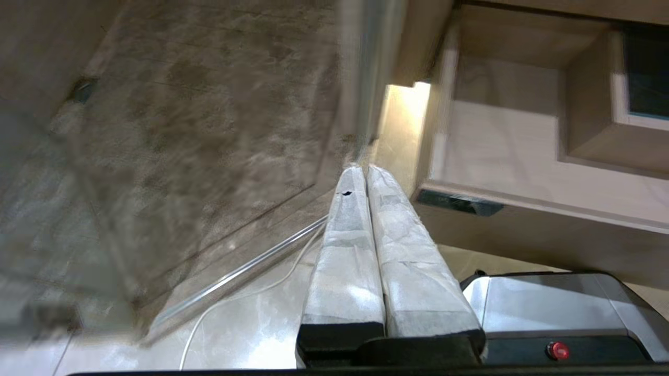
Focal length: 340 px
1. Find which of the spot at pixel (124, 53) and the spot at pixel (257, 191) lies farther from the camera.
the spot at pixel (124, 53)
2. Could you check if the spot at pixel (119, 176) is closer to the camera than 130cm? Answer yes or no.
yes
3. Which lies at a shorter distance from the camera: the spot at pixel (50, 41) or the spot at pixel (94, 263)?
the spot at pixel (94, 263)
